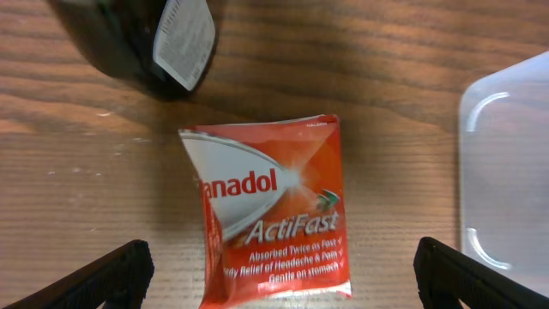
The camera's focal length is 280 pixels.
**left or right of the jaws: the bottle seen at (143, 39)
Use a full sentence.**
The lateral correction needed for the bottle seen at (143, 39) is to the left.

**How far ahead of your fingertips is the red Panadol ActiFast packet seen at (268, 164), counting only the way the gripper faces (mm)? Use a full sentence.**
The forward offset of the red Panadol ActiFast packet seen at (268, 164) from the gripper's fingertips along the gripper's axis is 30 mm.

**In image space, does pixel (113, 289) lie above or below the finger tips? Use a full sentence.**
In the picture, pixel (113, 289) is below the finger tips.

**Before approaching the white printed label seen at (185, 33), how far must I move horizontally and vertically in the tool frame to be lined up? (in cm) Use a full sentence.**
The sideways and vertical offset from the gripper's axis to the white printed label seen at (185, 33) is 3.3 cm left and 6.7 cm up.

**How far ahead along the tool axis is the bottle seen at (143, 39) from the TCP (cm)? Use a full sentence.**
Looking down the gripper's axis, the fingertips are behind the bottle seen at (143, 39) by 2.1 cm.

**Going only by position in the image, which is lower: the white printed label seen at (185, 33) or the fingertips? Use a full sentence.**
In the image, the fingertips appear lower than the white printed label seen at (185, 33).

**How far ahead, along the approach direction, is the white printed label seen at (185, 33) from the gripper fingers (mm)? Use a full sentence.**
Measured along the approach axis, the fingertips are short of the white printed label seen at (185, 33) by 42 mm.

